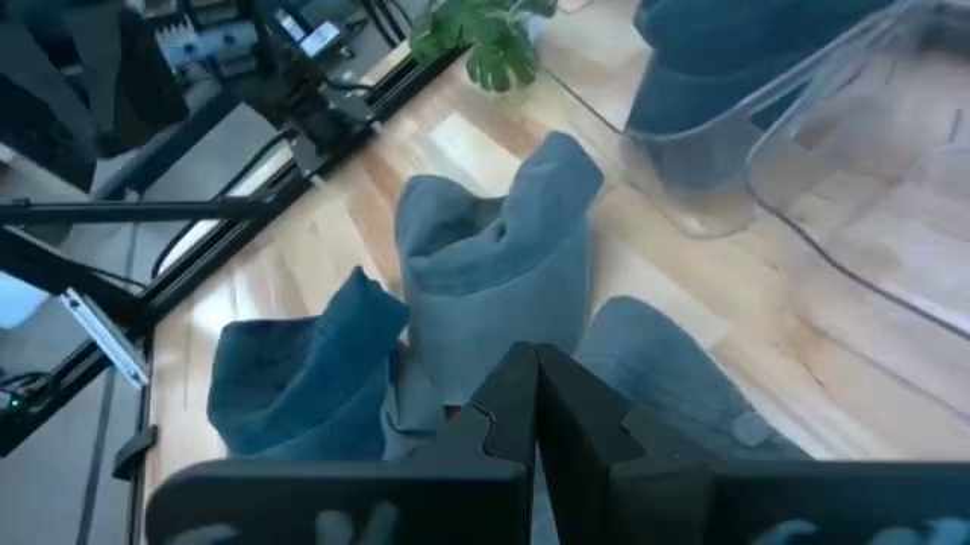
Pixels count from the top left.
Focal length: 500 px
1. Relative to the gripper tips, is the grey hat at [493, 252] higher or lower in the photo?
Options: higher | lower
higher
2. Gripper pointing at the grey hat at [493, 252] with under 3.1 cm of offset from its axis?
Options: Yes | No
No
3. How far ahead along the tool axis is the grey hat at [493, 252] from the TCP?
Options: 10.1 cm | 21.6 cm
21.6 cm
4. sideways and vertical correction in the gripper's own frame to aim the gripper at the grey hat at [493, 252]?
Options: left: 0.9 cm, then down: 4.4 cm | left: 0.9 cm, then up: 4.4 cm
left: 0.9 cm, then down: 4.4 cm
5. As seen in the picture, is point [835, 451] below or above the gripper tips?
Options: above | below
below
